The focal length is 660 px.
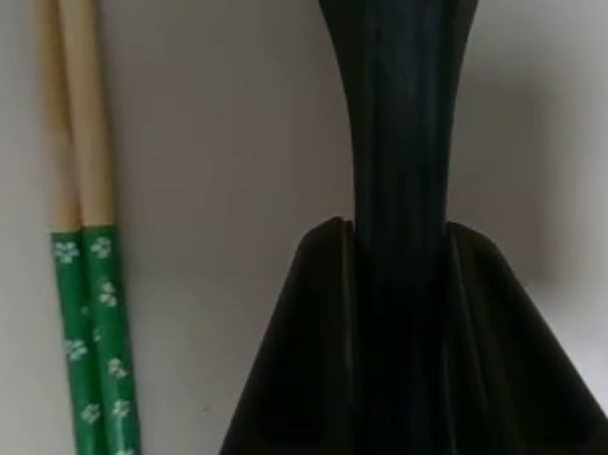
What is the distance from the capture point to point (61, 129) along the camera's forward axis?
0.15m

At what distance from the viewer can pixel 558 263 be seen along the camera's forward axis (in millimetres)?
145

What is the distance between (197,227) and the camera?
154mm

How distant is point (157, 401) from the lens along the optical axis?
0.522 ft

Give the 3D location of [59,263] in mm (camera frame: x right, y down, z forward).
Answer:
(-55, 8, 154)

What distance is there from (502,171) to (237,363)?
0.07 m

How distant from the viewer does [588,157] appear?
0.14 metres

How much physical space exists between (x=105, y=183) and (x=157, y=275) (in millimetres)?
24

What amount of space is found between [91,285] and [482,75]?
100 mm

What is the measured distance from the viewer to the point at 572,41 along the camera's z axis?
0.460 feet

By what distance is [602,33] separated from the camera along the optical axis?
139 millimetres

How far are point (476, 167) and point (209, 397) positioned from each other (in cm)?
8.2

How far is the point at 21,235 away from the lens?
0.16 metres

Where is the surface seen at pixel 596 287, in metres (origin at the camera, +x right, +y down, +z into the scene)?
(0.067, 0.014, 0.145)

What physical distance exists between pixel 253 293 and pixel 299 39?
0.06m

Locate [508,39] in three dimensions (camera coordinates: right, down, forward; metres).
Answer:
(0.044, -0.041, 0.142)

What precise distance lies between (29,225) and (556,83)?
124 millimetres

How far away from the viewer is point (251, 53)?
0.486ft
